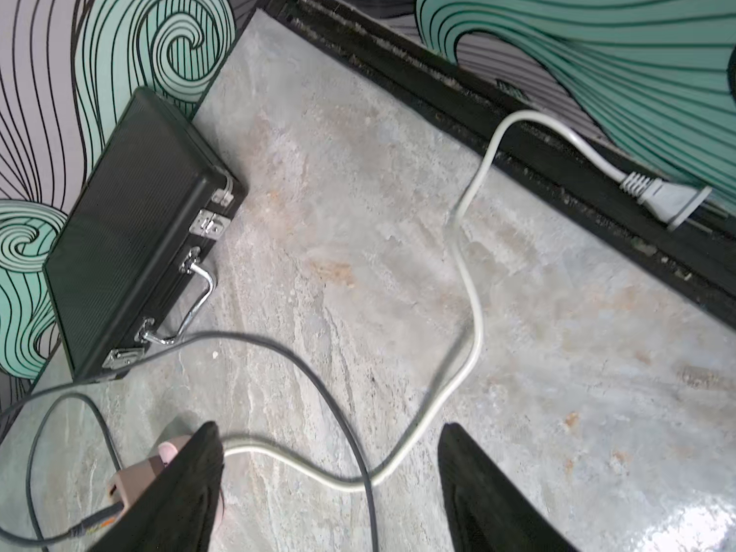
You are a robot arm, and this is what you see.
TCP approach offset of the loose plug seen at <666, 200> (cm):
15.0
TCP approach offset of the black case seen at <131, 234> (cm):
29.0
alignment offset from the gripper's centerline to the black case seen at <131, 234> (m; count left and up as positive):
(0.229, -0.064)
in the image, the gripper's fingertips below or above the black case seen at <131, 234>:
below
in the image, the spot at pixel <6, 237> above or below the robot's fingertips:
above
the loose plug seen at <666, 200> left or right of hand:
right
